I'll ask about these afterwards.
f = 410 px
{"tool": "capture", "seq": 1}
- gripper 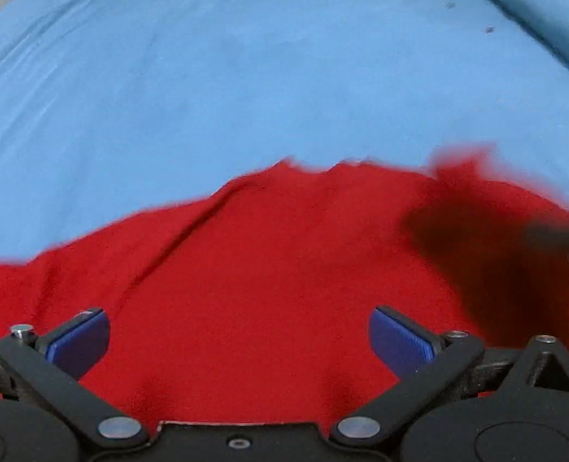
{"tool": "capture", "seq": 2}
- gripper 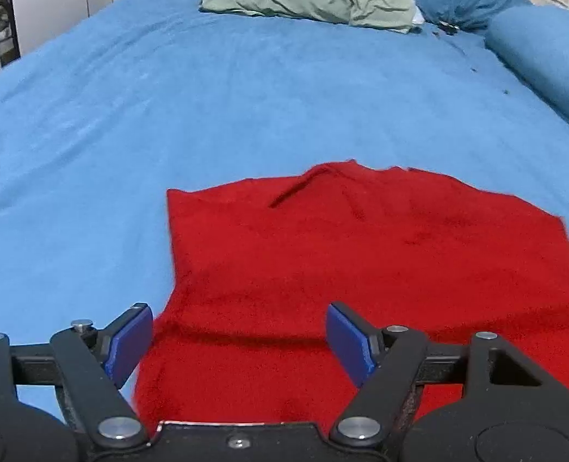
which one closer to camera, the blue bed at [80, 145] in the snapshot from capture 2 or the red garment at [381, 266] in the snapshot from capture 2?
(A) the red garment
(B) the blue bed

A

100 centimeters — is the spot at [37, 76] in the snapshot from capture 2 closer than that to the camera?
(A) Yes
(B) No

A

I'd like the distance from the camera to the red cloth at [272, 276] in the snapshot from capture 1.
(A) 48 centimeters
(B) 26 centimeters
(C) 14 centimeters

B

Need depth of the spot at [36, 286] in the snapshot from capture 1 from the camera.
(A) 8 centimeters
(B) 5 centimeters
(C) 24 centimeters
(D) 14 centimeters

C

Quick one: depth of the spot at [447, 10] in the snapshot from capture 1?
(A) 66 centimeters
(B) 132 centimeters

A

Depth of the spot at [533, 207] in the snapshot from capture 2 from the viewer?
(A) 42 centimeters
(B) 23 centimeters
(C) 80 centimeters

A

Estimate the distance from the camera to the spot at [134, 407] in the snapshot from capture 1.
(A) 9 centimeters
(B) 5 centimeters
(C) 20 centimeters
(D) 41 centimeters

C

